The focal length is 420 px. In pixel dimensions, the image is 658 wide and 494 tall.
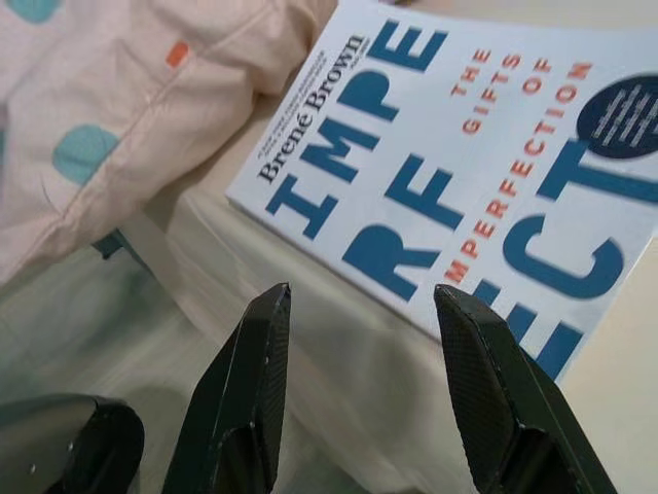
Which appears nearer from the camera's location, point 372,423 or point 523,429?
point 523,429

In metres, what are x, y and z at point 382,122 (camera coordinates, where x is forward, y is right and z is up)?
(0.216, 0.028, 0.061)

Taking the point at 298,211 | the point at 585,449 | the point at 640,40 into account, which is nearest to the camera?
the point at 585,449

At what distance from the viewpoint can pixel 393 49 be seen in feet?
0.751

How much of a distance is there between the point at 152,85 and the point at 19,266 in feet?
0.369

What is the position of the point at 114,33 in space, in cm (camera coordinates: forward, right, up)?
(21.4, -11.0, 10.7)

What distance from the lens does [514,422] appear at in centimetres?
6.8

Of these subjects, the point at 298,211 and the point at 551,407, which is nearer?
the point at 551,407

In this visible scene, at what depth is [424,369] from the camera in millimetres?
169

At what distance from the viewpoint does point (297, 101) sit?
24.8cm

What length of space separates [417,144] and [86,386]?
75.2 cm

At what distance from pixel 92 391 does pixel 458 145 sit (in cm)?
75.6

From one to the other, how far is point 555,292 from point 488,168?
0.060m

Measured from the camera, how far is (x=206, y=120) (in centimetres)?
25.5

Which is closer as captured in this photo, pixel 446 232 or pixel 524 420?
pixel 524 420

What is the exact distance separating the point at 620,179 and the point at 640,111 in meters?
0.027

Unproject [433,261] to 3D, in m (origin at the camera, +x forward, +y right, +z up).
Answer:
(0.177, 0.044, -0.008)

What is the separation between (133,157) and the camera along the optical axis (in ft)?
0.739

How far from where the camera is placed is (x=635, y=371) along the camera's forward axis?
14.0 cm

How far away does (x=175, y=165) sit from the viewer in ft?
0.826

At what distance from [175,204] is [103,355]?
1.982 feet

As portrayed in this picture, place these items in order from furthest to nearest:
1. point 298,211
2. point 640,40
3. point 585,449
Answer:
point 298,211, point 640,40, point 585,449

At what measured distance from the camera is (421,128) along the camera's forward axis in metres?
0.204
